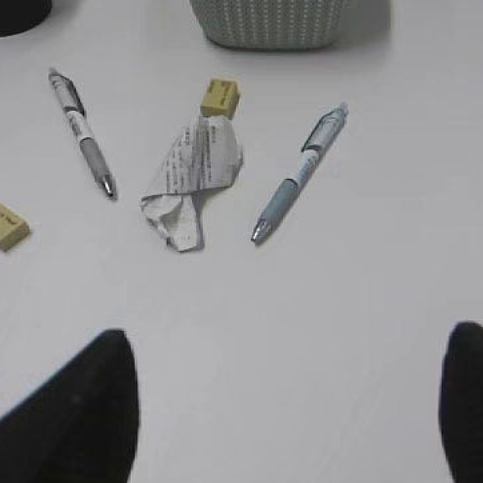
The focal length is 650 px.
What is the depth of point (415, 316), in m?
0.385
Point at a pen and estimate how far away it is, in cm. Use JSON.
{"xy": [328, 127], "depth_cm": 47.4}
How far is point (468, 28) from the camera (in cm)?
56.1
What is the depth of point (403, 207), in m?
0.437
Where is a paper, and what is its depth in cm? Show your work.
Location: (204, 158)
Endpoints: (162, 237), (226, 118)
Apparent size = √((226 − 162)² + (237 − 118)²) = 135 px
Real size ≈ 9.1 cm
Distance from the camera = focal length × real size / apparent size = 650 × 9.1 / 135 = 43.8 cm
